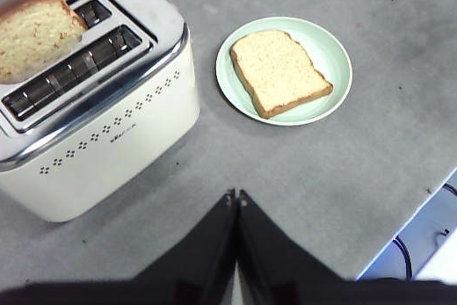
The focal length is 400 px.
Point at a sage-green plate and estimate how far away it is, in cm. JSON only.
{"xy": [331, 51], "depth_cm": 63.7}
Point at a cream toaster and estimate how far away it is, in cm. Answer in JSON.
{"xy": [97, 131], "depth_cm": 39.4}
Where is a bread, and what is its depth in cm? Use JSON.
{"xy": [279, 69], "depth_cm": 59.5}
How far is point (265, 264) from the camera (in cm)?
8.4
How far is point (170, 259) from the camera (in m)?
0.09
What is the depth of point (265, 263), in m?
0.08
